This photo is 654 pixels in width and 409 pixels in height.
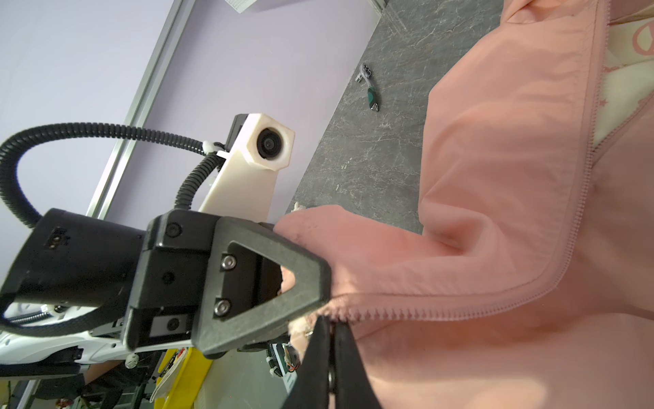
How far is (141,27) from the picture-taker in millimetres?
431

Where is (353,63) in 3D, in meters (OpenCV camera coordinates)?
(0.069, -0.366, 0.670)

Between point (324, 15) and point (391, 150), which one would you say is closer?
point (391, 150)

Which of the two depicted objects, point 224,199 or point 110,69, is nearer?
point 224,199

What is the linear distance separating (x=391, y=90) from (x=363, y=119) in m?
0.082

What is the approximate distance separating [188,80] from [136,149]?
177 millimetres

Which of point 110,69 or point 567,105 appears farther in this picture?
point 110,69

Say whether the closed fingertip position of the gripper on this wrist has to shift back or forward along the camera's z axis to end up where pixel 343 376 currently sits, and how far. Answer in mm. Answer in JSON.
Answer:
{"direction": "back", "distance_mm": 31}

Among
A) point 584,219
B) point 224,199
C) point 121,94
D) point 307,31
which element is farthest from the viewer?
point 307,31

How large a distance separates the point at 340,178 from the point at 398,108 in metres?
0.181

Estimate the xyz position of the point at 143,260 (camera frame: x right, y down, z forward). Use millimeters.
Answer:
(-95, 30, 117)

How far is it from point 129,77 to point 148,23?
4.02 inches

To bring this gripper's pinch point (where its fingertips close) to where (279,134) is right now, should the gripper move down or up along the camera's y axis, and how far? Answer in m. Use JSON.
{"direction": "up", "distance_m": 0.092}

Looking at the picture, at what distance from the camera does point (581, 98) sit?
208mm

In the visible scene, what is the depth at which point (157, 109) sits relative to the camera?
489 millimetres

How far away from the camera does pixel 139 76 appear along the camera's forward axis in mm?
452

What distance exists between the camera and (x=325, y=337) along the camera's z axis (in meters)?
0.079

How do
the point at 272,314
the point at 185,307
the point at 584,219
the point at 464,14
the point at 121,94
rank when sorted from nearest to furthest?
the point at 272,314, the point at 185,307, the point at 584,219, the point at 464,14, the point at 121,94

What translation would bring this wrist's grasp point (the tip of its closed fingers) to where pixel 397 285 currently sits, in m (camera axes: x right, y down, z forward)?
(0.030, -0.014, 0.005)

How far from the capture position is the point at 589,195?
19.7 cm

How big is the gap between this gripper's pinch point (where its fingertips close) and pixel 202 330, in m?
0.068

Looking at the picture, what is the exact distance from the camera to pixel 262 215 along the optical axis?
0.169 m

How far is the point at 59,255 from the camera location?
0.438ft

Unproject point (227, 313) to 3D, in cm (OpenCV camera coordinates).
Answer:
(-5.2, 5.6, 11.7)

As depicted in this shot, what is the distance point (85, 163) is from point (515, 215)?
0.709 m

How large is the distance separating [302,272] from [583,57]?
1.030 feet

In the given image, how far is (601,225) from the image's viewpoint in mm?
192
